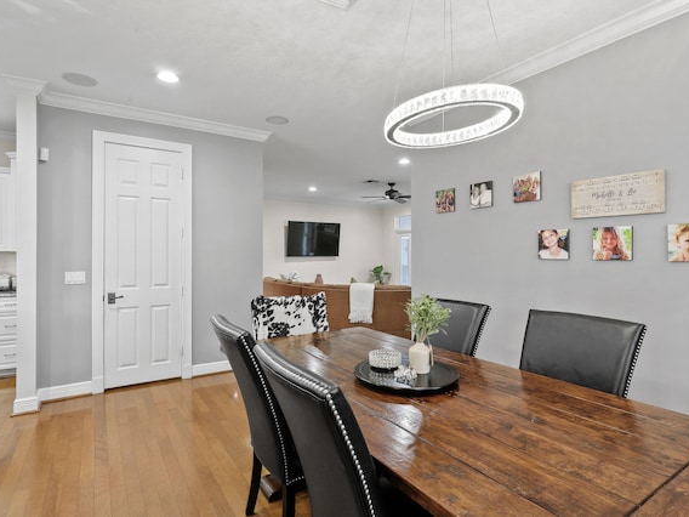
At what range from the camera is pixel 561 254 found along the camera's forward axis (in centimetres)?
264

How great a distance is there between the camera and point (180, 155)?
3.79m

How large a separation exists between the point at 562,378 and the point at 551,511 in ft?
3.78

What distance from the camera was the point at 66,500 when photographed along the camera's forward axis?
1.95m

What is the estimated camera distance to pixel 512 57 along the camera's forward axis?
2.69 metres

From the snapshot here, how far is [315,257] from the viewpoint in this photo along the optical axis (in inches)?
353

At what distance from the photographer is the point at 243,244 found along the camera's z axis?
13.7 ft

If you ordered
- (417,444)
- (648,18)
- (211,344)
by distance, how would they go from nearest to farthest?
(417,444)
(648,18)
(211,344)

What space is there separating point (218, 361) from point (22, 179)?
2386 millimetres

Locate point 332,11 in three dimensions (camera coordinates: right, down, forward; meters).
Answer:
(-0.07, -1.41, 2.16)

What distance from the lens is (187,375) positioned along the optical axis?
3805 millimetres

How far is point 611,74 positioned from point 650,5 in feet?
1.22

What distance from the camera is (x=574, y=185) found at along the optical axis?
101 inches

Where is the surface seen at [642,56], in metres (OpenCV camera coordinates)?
(1.74, -1.18, 2.27)

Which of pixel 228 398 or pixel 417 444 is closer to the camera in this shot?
pixel 417 444

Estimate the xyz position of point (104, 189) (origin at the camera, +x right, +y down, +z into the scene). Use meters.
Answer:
(-2.21, -0.63, 3.43)

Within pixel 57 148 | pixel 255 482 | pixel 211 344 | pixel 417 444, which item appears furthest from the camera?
pixel 211 344

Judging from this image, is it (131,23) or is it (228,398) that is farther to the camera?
(228,398)

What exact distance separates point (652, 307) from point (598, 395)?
1.09 meters

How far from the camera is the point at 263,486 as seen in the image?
82.5 inches

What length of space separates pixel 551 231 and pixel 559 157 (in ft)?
1.68

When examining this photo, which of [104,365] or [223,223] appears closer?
[104,365]

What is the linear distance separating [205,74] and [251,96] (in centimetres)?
48
